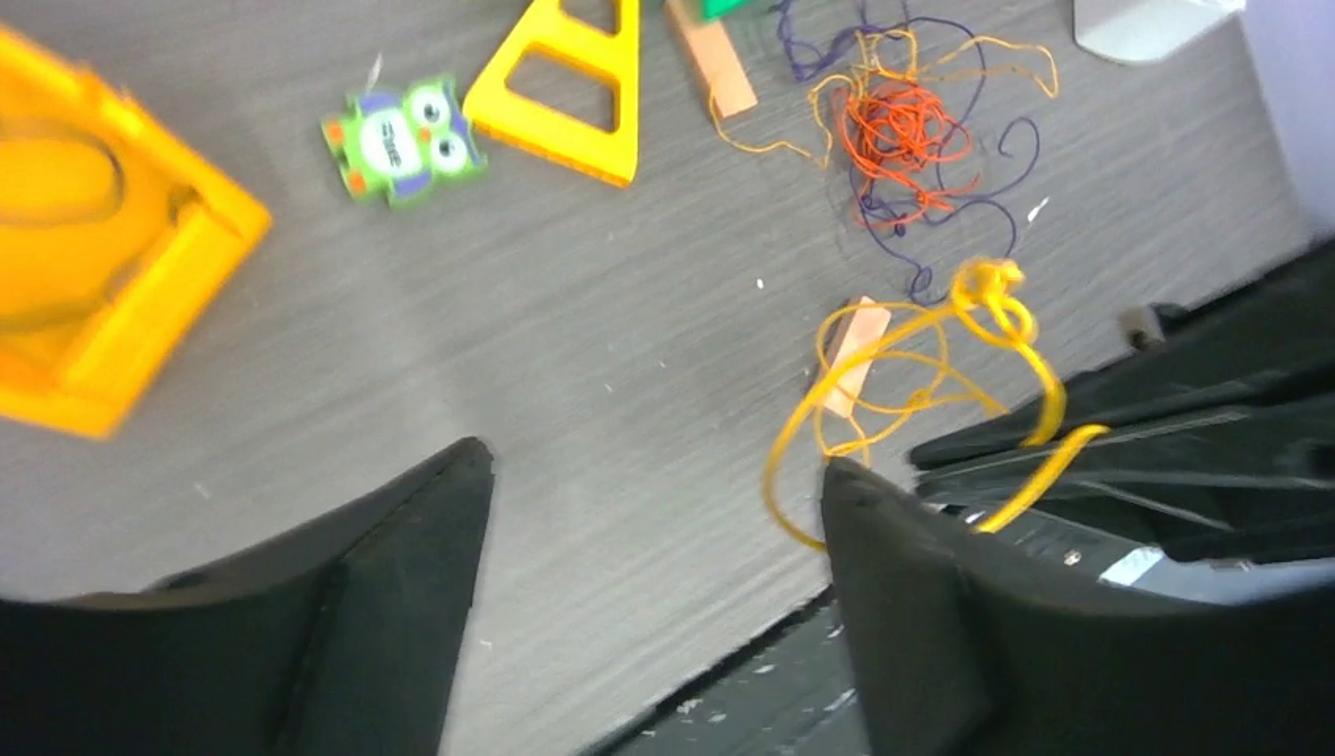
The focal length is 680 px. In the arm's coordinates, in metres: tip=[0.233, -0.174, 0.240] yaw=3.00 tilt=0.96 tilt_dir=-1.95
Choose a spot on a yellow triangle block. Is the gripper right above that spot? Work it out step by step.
Yellow triangle block: pixel (553, 35)
Going straight down, the gripper lands at: (522, 433)
Gap right in the image ≈ 0.010 m
Gap up in the image ≈ 0.214 m
Image right, in the arm's axes = (cos(yaw), sin(yaw)) = (cos(3.00), sin(3.00)) = (-0.990, 0.141)
Image up, in the arm's axes = (-sin(yaw), cos(yaw)) = (-0.141, -0.990)
Move = gap right × image right + gap up × image up = 0.010 × (-0.990, 0.141) + 0.214 × (-0.141, -0.990) = (-0.040, -0.210) m
Target = tip + move = (0.233, -0.174) + (-0.040, -0.210) = (0.193, -0.384) m
Distance to move = √((-0.040)² + (-0.210)²) = 0.214 m
Lined up (within 0.02 m)? 0.214 ≥ 0.02, so no
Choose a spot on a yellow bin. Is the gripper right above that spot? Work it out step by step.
Yellow bin: pixel (131, 227)
Going straight down, the gripper lands at: (522, 433)
Gap right in the image ≈ -0.180 m
Gap up in the image ≈ 0.096 m
Image right, in the arm's axes = (cos(yaw), sin(yaw)) = (cos(3.00), sin(3.00)) = (-0.990, 0.141)
Image up, in the arm's axes = (-sin(yaw), cos(yaw)) = (-0.141, -0.990)
Move = gap right × image right + gap up × image up = -0.180 × (-0.990, 0.141) + 0.096 × (-0.141, -0.990) = (0.165, -0.120) m
Target = tip + move = (0.233, -0.174) + (0.165, -0.120) = (0.398, -0.294) m
Distance to move = √(0.165² + (-0.120)²) = 0.204 m
Lined up (within 0.02 m)? 0.204 ≥ 0.02, so no
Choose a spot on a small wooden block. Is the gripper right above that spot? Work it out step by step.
Small wooden block: pixel (720, 71)
Going straight down, the gripper lands at: (522, 433)
Gap right in the image ≈ 0.108 m
Gap up in the image ≈ 0.211 m
Image right, in the arm's axes = (cos(yaw), sin(yaw)) = (cos(3.00), sin(3.00)) = (-0.990, 0.141)
Image up, in the arm's axes = (-sin(yaw), cos(yaw)) = (-0.141, -0.990)
Move = gap right × image right + gap up × image up = 0.108 × (-0.990, 0.141) + 0.211 × (-0.141, -0.990) = (-0.137, -0.194) m
Target = tip + move = (0.233, -0.174) + (-0.137, -0.194) = (0.096, -0.368) m
Distance to move = √((-0.137)² + (-0.194)²) = 0.237 m
Lined up (within 0.02 m)? 0.237 ≥ 0.02, so no
